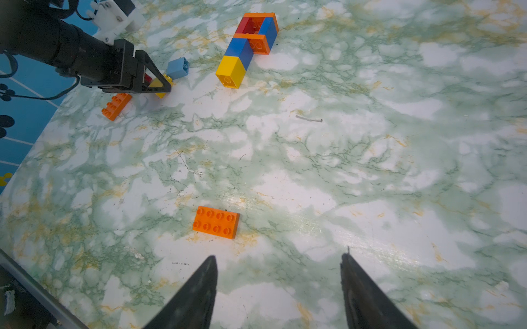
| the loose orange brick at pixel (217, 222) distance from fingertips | 17.9 cm |
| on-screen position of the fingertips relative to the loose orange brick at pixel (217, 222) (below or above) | below |
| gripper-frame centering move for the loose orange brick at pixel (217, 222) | 8.3 cm to the left, 9.5 cm down |
